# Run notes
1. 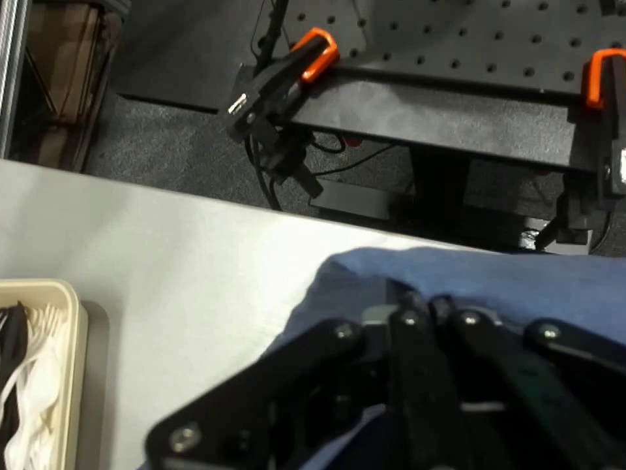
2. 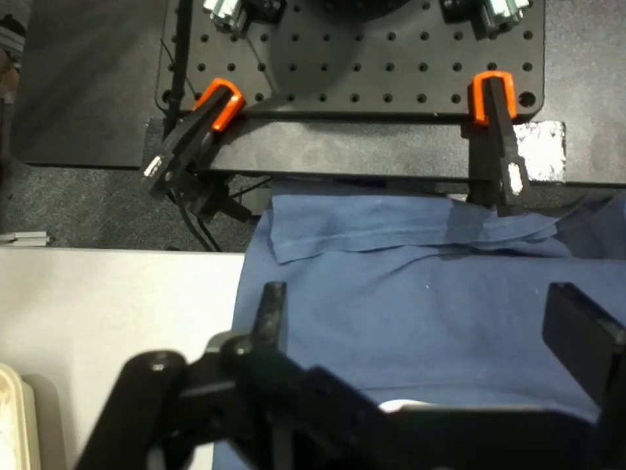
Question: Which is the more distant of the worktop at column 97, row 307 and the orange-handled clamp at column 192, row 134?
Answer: worktop

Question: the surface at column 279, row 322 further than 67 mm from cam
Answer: yep

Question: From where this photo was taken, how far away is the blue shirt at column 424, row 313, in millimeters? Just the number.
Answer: 392

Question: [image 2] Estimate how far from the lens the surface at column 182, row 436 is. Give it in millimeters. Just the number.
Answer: 110

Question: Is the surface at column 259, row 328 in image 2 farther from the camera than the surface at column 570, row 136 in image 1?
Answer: nope

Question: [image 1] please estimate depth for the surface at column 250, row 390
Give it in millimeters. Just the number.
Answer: 99

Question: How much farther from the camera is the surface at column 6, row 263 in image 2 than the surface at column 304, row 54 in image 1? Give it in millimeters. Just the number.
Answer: 120

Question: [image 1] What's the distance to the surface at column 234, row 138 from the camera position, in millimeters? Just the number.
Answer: 371

